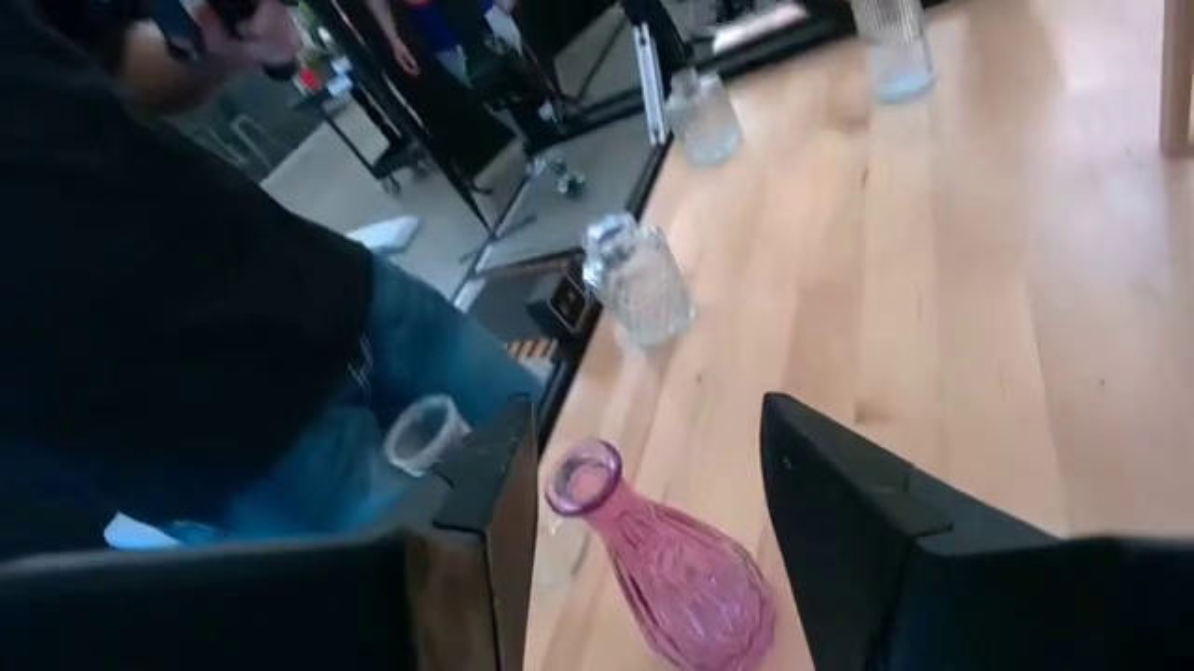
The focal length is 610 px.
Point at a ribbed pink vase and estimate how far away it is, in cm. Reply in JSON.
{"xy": [691, 576], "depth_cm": 26.7}
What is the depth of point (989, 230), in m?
0.398
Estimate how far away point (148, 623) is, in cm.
3.8
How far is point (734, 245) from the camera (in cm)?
53.7
